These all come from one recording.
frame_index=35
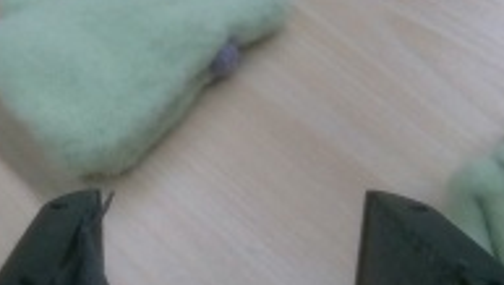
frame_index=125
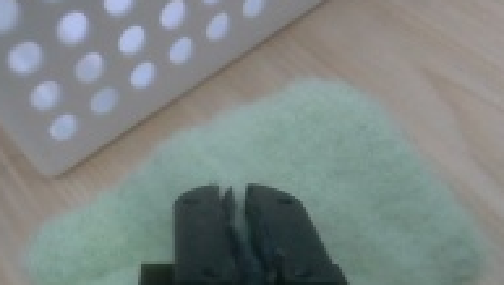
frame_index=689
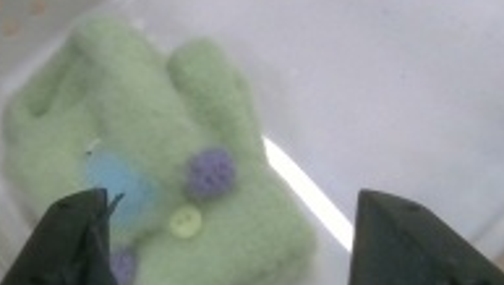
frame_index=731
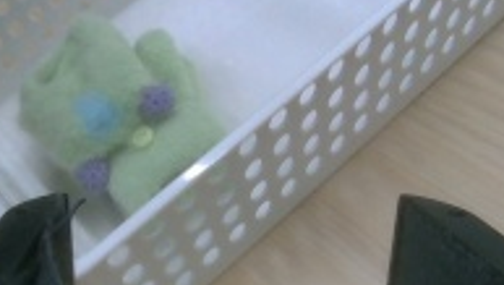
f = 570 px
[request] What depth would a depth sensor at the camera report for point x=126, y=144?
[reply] 258 millimeters
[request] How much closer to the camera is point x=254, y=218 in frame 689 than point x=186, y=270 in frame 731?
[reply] 46 millimeters
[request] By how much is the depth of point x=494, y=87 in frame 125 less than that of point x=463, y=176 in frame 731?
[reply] 66 millimeters
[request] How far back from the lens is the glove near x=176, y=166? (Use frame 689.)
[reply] 171 millimeters
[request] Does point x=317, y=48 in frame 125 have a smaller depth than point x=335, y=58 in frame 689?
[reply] yep
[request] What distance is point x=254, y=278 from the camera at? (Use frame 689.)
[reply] 174 millimeters
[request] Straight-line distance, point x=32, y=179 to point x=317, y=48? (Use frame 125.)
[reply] 110 millimeters
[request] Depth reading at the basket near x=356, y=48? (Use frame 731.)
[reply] 217 millimeters
